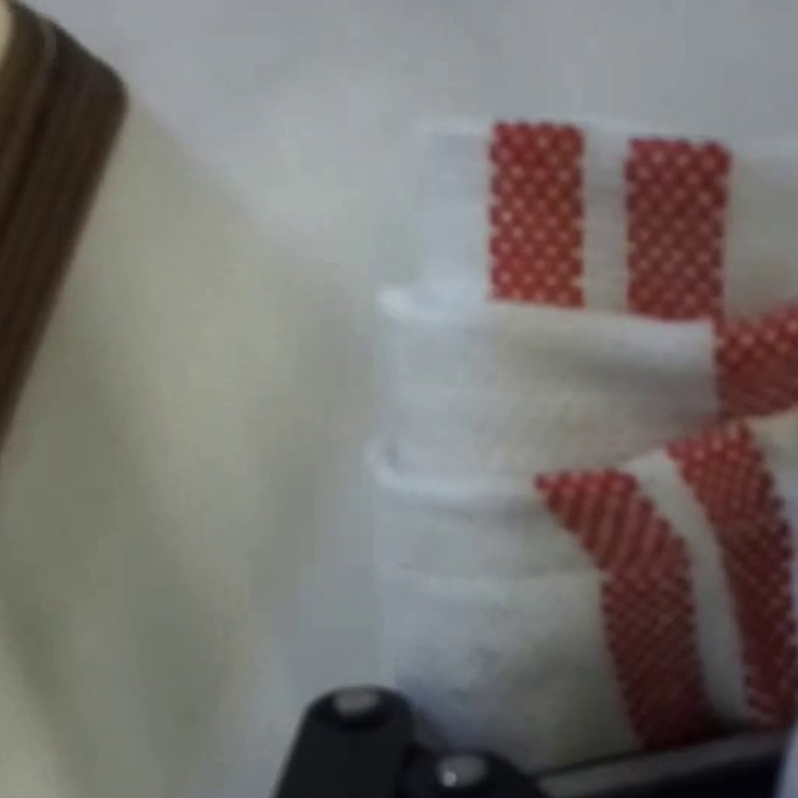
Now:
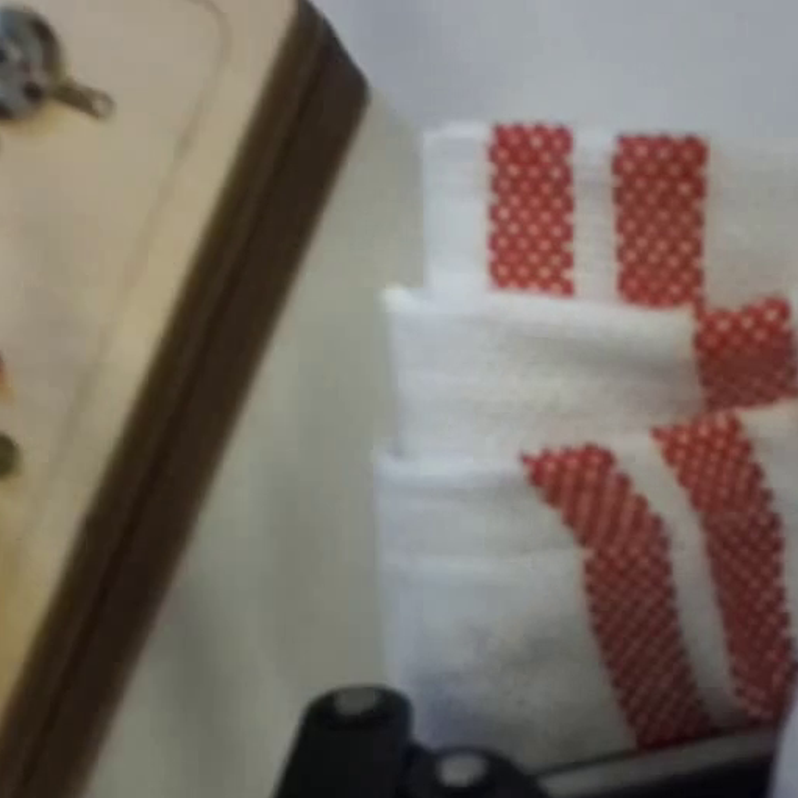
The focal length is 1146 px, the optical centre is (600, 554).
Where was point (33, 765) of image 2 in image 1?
out of view
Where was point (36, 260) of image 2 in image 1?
out of view
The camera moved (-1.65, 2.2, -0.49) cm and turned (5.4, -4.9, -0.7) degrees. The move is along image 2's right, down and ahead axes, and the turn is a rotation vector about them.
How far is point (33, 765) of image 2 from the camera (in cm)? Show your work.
Match in image 1: out of view, so can't triangulate
Estimated depth ≈ 15.6 cm
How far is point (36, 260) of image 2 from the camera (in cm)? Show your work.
Match in image 1: out of view, so can't triangulate
Estimated depth ≈ 14.9 cm
